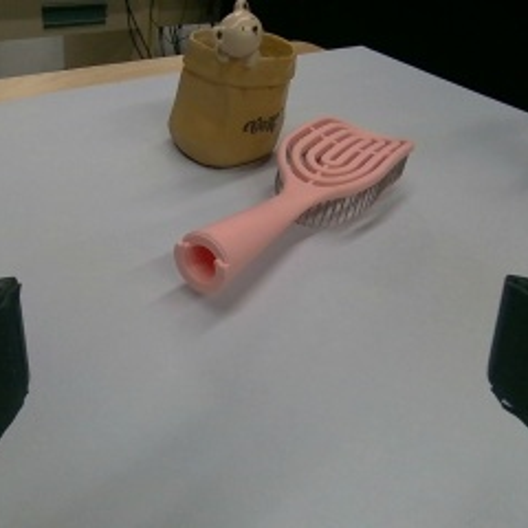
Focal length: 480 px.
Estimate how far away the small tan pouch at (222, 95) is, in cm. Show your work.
Actual size ~ 7.3 cm
Edges: (179, 86), (282, 109)
Apparent size = sqrt((282 - 179)**2 + (109 - 86)**2) = 106 px
Distance = focal length * actual size / apparent size = 480 * 7.3 / 106 = 33.1 cm
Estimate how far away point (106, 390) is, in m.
0.189
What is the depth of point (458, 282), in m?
0.278
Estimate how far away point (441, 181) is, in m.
0.376
